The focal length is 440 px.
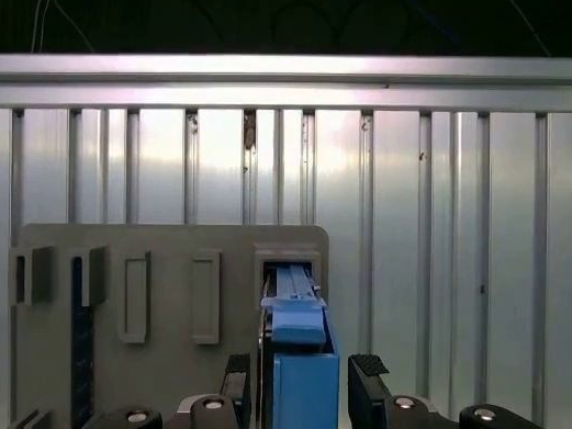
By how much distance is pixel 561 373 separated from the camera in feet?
1.002

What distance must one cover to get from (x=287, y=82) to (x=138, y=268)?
0.161m

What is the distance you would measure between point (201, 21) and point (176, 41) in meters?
0.083

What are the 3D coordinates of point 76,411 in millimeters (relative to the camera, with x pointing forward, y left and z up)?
(265, 129, -122)

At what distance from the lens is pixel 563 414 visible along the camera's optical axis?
1.003 feet

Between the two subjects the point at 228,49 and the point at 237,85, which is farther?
the point at 228,49

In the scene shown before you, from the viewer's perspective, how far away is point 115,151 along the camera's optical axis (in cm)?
29.4

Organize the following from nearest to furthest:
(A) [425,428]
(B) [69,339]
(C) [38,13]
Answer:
(A) [425,428] → (B) [69,339] → (C) [38,13]

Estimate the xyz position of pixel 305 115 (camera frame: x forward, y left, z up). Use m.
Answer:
(0.301, -0.014, 0.068)

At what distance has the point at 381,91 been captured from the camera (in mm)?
298

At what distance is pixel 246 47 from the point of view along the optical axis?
111.1 centimetres

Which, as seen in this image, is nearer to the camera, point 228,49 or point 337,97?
point 337,97

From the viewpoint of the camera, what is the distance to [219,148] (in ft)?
0.972

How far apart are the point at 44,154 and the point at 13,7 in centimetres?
111.1

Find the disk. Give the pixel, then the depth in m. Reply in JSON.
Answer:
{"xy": [298, 286], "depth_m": 0.199}

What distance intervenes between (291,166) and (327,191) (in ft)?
0.099

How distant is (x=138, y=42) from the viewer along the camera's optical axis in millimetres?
1108

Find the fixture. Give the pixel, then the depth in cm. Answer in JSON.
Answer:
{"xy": [168, 256], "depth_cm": 28.6}

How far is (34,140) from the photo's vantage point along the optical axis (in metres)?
0.293
